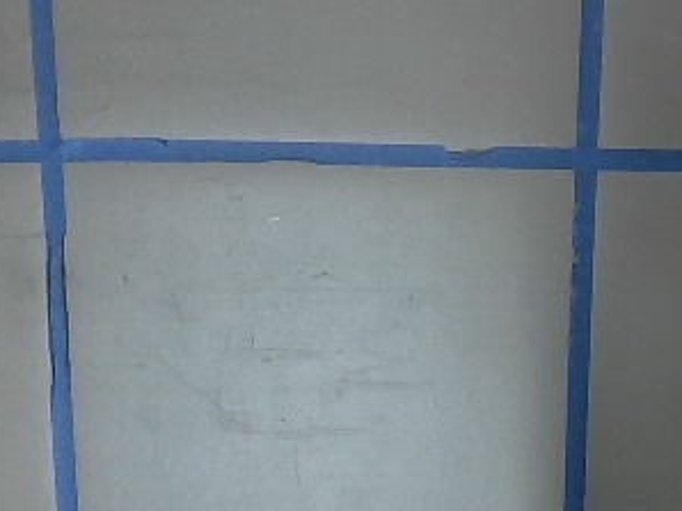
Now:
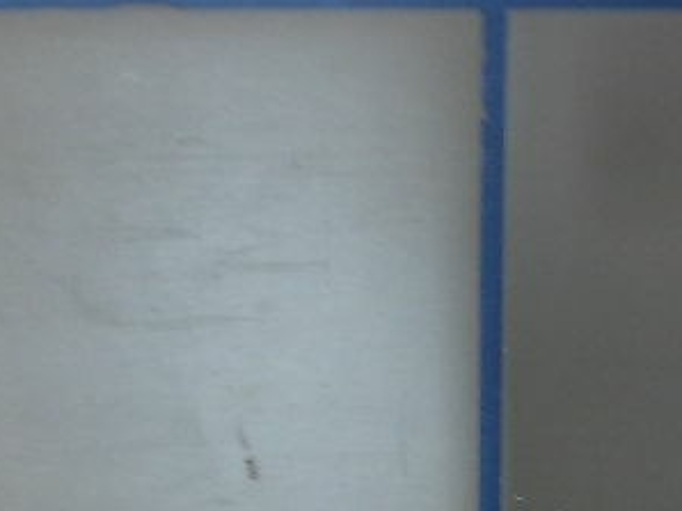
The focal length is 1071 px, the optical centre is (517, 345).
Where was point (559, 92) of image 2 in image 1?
[640, 241]
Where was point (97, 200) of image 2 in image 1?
[239, 324]
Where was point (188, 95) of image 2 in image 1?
[324, 237]
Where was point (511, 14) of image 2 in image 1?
[600, 175]
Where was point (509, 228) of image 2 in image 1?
[593, 356]
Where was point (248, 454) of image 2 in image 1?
out of view
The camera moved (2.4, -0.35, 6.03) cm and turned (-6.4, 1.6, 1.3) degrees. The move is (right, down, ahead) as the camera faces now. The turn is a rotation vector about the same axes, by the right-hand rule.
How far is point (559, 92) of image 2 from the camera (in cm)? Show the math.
Match in image 1: (640, 241)
Lens distortion: small
With the camera's turn undone = (640, 241) rotated by (6.4, -1.6, -1.3) degrees = (608, 116)
Parallax in x = 608 - 559 = 49 px
Pixels from centre = 608 - 517 = 91 px
Depth = (focal length * move right - pixels from centre * move ahead) / parallax = (1071 * 2.4 - 91 * 6.03) / 49 = (2570.4 - 548.73) / 49 = 2021.67 / 49 = 41.3 cm
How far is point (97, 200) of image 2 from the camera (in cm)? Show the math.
Match in image 1: (239, 324)
Lens distortion: small
With the camera's turn undone = (239, 324) rotated by (6.4, -1.6, -1.3) degrees = (203, 210)
Parallax in x = 203 - 97 = 106 px
Pixels from centre = 203 - 517 = -314 px
Depth = (focal length * move right - pixels from centre * move ahead) / parallax = (1071 * 2.4 - (-314) * 6.03) / 106 = (2570.4 - (-1893.42)) / 106 = 4463.82 / 106 = 42.1 cm
